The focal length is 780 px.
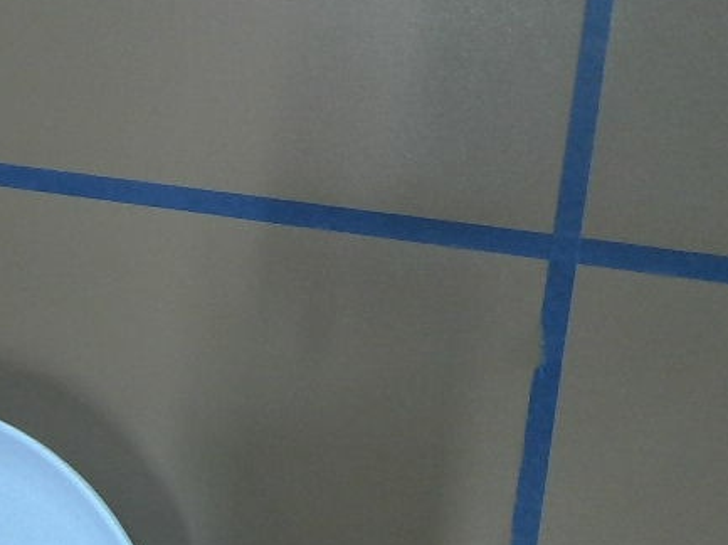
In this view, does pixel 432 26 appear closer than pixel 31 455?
No

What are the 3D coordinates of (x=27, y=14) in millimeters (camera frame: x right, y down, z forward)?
(-146, -112, 328)

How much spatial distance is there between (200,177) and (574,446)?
0.179 m

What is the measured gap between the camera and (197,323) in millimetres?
311

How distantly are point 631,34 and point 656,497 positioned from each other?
173 mm

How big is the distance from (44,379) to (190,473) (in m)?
0.074

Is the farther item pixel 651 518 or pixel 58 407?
pixel 58 407

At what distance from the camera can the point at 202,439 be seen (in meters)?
0.308

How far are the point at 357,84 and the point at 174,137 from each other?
78 millimetres

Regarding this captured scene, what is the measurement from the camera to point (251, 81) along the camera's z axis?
31.6 cm

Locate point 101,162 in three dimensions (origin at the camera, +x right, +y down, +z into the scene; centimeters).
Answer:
(-11.0, -4.6, 32.0)

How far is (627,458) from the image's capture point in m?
0.292

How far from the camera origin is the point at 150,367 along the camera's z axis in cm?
31.2

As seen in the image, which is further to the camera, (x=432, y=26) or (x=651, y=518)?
(x=432, y=26)

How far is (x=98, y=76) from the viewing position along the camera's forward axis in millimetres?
323

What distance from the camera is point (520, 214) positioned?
302 mm

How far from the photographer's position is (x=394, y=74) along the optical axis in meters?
0.311

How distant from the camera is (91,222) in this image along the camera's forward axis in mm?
319

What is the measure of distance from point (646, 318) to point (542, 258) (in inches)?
1.70

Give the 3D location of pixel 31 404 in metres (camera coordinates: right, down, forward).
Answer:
(-0.139, 0.055, 0.316)

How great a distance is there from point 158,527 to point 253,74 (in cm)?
18.7
